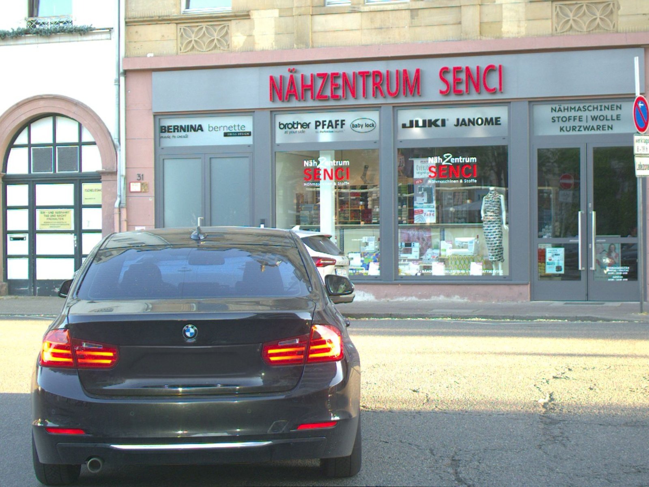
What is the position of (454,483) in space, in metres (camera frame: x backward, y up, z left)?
(-7.77, -1.33, -0.73)

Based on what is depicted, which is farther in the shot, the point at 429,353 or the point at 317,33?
the point at 317,33

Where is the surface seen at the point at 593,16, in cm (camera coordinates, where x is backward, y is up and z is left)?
(-2411, 391, -467)

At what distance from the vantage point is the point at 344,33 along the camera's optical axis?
1009 inches

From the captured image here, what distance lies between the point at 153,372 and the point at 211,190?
19954 mm

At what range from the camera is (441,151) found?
1118 inches

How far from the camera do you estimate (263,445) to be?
6.70 m

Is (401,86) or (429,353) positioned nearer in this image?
(429,353)

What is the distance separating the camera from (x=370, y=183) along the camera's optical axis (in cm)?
2901

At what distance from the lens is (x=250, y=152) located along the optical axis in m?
26.3

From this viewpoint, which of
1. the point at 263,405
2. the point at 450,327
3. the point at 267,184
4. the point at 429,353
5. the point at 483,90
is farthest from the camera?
the point at 267,184

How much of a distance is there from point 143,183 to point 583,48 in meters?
8.77

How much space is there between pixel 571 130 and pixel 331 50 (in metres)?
4.62

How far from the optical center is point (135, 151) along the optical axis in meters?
26.9

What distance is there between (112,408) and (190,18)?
67.6 ft

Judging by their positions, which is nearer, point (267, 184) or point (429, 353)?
point (429, 353)

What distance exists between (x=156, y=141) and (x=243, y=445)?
20578 millimetres

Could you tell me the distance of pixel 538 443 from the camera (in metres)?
8.98

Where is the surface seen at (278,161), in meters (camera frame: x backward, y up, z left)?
(-26.03, 1.52, 0.87)

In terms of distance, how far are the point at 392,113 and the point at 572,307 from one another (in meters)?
4.94

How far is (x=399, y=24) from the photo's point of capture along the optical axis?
25257 mm

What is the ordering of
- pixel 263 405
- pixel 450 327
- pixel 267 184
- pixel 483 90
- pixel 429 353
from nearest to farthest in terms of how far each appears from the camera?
pixel 263 405 → pixel 429 353 → pixel 450 327 → pixel 483 90 → pixel 267 184

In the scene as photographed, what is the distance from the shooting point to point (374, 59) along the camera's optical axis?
25.3 m
